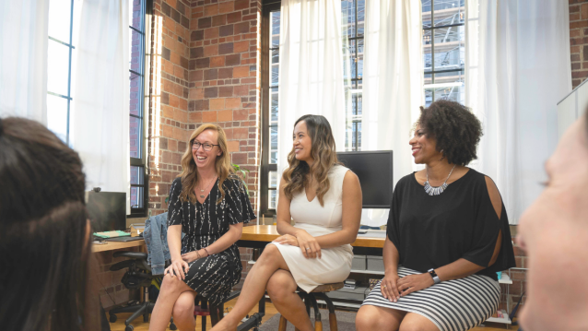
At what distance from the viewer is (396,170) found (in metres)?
4.65

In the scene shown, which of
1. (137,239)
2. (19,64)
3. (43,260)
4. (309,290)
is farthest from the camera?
(137,239)

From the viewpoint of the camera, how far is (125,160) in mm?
4234

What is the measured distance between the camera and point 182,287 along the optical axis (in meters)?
2.36

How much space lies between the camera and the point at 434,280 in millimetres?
2124

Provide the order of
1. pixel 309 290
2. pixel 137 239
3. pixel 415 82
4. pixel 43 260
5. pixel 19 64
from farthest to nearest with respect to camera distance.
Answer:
pixel 415 82 → pixel 137 239 → pixel 19 64 → pixel 309 290 → pixel 43 260

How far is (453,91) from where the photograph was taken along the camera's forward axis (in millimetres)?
4816

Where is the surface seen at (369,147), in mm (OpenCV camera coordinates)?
(703, -172, 4753)

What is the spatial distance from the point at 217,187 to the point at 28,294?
2.17 metres

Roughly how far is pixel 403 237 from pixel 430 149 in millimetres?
423

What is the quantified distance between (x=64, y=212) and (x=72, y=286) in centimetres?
10

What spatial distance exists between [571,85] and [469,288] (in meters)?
3.04

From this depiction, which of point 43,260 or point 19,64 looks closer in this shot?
point 43,260

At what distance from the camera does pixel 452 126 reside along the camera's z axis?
2.29 meters

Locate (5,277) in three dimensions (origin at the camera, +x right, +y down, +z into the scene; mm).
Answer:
(-344, 133, 523)

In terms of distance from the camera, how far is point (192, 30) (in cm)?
550

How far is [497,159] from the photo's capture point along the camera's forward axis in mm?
4444

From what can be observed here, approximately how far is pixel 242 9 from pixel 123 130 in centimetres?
204

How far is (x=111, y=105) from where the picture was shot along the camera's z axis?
162 inches

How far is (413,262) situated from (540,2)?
3268 mm

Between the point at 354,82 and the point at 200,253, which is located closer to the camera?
the point at 200,253

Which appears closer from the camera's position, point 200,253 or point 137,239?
point 200,253

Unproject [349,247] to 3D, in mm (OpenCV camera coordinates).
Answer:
(281, 430, 2524)
